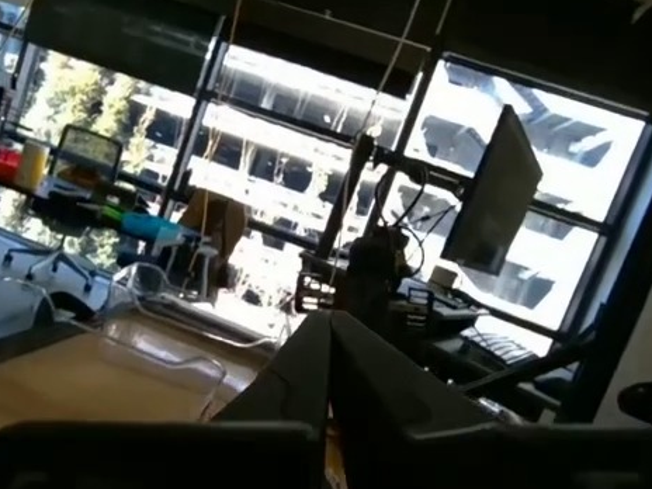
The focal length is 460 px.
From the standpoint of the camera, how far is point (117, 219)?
77.59 inches

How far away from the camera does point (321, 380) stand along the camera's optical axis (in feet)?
0.232

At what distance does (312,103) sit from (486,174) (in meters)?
2.350

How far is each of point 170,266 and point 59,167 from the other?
1567 millimetres

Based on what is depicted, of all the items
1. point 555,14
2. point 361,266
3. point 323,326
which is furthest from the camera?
point 555,14

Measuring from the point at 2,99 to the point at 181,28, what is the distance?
1704 mm

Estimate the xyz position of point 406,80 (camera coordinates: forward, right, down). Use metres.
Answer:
(3.261, 0.556, -1.147)

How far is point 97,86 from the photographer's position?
3354 millimetres

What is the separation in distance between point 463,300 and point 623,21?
8.837 ft

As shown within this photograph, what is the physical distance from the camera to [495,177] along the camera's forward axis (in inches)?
48.62

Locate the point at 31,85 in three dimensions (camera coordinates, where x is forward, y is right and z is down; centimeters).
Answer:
(334.9, -231.0, -125.4)

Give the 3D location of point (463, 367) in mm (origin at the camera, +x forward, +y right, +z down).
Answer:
(1104, 320, 291)

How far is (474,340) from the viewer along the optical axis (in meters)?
1.242

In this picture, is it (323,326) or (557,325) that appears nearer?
(323,326)

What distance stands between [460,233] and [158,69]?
118.49 inches

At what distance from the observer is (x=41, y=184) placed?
2085 mm

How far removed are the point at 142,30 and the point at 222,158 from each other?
3.858ft

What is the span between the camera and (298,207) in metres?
3.328

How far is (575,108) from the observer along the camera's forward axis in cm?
317.1

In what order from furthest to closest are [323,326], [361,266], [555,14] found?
1. [555,14]
2. [361,266]
3. [323,326]

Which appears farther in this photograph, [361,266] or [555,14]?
[555,14]

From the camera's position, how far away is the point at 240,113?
10.956 feet

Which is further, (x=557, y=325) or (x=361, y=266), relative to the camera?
(x=557, y=325)
